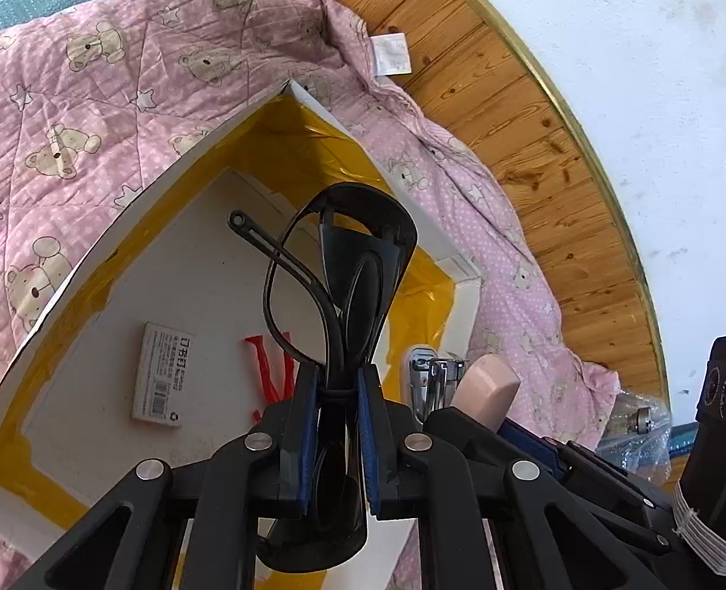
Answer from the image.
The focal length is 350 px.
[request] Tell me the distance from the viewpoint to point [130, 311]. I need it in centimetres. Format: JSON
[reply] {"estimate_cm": 20.7}
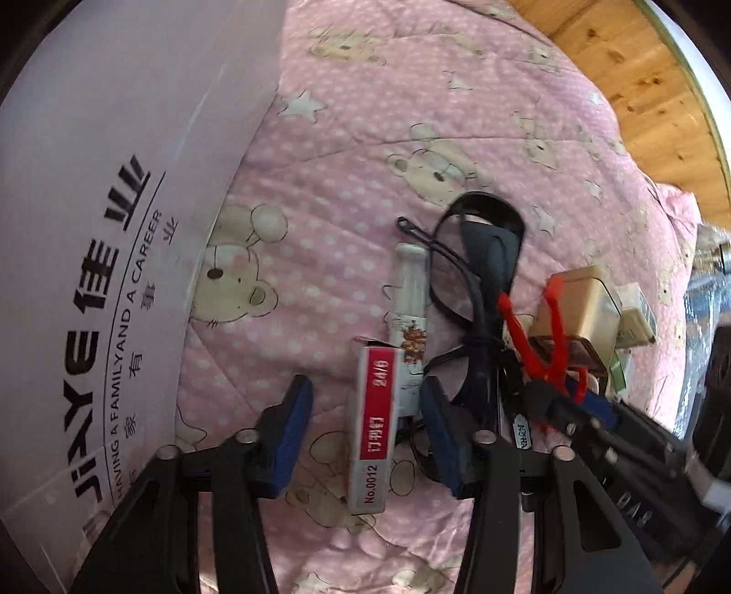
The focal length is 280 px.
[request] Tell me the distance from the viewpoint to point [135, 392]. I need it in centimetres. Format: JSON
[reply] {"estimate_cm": 6.2}
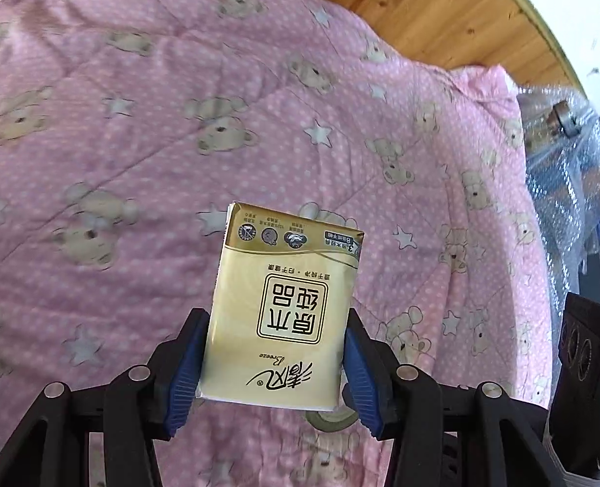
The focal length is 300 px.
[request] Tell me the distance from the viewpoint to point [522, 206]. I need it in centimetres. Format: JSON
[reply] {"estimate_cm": 41.6}
